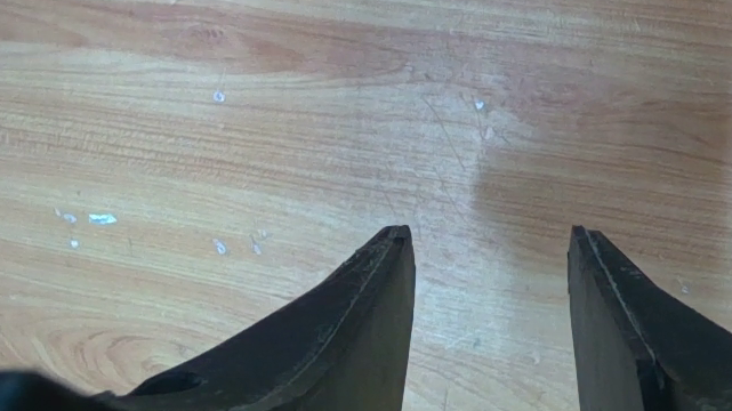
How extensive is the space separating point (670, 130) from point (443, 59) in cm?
5.4

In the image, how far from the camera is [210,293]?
0.212m

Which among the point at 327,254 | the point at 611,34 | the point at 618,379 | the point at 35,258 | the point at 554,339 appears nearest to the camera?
the point at 618,379

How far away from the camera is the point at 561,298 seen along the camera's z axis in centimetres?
17.0

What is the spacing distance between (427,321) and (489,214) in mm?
33

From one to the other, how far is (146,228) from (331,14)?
3.23 inches

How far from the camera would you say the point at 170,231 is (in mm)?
212

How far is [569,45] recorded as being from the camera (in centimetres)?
15.5

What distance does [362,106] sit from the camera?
179 mm

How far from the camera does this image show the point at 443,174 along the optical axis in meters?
0.175

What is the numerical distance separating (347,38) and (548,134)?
0.053 m

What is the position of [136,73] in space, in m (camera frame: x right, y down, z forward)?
(-0.059, -0.035, 0.204)

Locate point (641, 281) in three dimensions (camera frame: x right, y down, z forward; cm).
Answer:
(4.2, 1.2, 10.7)

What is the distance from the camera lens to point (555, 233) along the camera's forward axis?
0.167m

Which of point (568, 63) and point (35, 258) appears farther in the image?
point (35, 258)

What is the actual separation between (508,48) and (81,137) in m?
0.123

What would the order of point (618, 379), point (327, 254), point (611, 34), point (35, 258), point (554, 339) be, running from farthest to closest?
point (35, 258), point (327, 254), point (554, 339), point (611, 34), point (618, 379)

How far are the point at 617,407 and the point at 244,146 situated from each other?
0.132 metres

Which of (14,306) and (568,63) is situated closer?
(568,63)

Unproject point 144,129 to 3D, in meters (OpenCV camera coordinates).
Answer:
(-0.057, -0.021, 0.207)

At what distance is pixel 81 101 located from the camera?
213 mm

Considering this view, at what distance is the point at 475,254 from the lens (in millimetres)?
176
